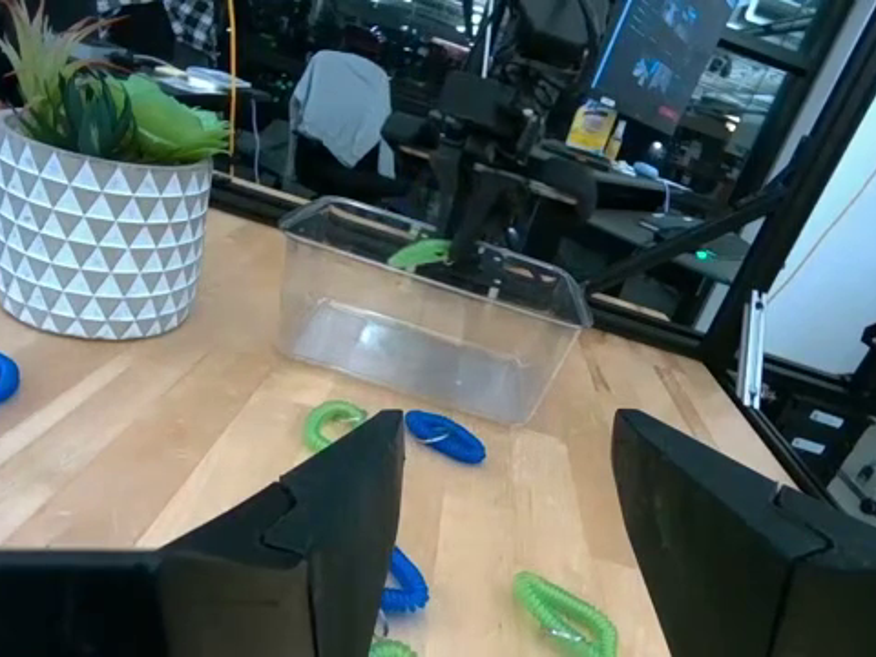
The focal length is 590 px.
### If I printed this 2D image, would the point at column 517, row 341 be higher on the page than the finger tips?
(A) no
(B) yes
B

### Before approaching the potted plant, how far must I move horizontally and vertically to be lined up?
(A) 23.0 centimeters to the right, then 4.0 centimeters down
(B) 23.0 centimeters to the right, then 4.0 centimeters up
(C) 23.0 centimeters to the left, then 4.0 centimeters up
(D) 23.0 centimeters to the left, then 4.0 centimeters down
C

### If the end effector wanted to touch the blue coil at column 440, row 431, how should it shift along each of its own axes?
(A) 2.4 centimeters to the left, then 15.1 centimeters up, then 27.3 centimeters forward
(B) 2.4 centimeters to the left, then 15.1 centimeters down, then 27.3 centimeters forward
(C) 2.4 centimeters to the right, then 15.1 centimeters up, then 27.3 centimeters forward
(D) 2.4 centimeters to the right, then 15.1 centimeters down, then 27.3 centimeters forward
B

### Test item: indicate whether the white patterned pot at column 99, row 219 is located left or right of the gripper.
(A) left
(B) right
A

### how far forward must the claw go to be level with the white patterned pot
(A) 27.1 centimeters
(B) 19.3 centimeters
A

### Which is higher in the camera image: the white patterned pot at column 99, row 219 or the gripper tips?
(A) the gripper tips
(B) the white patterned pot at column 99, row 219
B

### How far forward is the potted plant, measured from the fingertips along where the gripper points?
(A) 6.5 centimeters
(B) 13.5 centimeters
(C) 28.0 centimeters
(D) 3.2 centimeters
C

